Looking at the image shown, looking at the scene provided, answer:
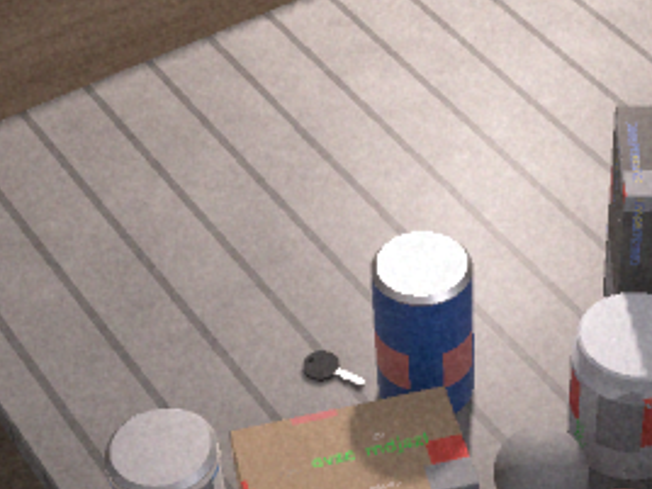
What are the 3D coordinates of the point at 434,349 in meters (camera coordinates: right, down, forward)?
(0.070, 0.068, 1.156)

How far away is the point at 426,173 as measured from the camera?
1.392m

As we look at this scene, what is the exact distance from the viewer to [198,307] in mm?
1303

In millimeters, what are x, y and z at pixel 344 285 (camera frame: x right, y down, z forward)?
(13, 30, 1309)

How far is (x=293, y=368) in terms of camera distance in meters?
1.254

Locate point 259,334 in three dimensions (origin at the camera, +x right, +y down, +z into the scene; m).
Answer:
(-0.047, 0.064, 1.280)

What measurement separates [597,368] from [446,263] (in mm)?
119

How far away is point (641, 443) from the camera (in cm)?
113.0

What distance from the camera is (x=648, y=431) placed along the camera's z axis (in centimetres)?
112.2

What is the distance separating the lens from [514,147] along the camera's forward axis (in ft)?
4.621

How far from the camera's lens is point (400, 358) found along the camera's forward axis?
1.168 meters

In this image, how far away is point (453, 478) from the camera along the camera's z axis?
43.12 inches

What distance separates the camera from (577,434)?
1159 millimetres
